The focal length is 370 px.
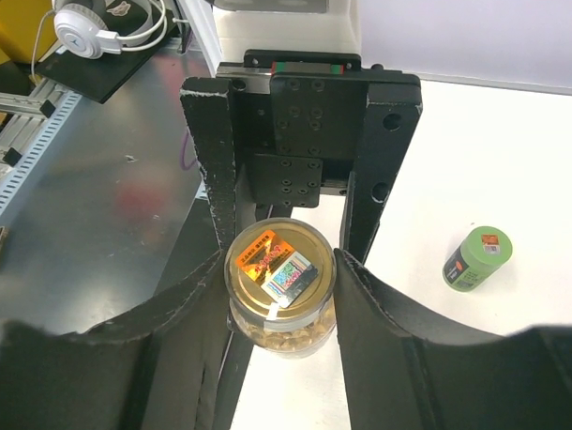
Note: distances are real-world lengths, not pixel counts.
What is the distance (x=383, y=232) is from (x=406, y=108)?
0.430m

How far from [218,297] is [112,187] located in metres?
0.594

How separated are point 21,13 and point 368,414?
234.8 centimetres

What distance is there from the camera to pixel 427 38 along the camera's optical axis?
27.47 inches

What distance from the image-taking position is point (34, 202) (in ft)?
2.083

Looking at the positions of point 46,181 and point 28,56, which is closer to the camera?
point 46,181

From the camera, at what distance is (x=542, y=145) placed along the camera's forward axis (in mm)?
593

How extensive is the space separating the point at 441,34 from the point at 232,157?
68.6 centimetres

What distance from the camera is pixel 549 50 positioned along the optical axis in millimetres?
654

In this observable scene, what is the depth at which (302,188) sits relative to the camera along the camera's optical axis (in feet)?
0.687

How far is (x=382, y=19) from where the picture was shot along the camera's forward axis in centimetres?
69.0

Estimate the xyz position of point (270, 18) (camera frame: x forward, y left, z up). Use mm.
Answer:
(140, 6, 76)

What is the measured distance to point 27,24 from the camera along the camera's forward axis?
1.802 meters

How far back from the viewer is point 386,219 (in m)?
0.559

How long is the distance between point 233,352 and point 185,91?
41.8 cm

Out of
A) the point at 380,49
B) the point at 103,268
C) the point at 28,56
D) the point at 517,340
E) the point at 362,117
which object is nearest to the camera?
the point at 517,340

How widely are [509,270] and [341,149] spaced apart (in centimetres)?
44.5

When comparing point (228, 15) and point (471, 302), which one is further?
point (471, 302)

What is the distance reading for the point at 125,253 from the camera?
1.864 feet

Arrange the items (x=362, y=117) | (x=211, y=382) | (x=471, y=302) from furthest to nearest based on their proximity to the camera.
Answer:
(x=471, y=302) → (x=362, y=117) → (x=211, y=382)

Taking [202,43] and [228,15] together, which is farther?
[202,43]

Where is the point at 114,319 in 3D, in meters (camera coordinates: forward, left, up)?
(0.079, 0.037, -0.023)

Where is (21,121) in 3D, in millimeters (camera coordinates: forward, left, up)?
(736, 539, 190)
